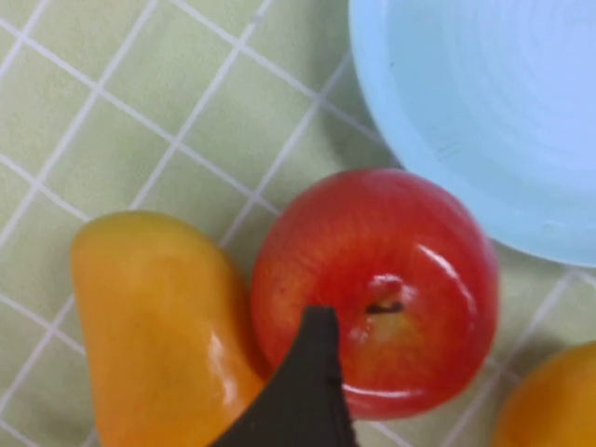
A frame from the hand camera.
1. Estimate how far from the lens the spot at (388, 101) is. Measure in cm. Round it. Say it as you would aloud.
Twenty-one centimetres.
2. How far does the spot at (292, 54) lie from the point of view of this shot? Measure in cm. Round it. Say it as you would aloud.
Twenty-three centimetres.
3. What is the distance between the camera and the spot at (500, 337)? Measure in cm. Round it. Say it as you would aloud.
Twenty-two centimetres.
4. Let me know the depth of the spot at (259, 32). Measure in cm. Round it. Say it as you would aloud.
Twenty-three centimetres.
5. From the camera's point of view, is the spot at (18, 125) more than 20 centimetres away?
Yes.
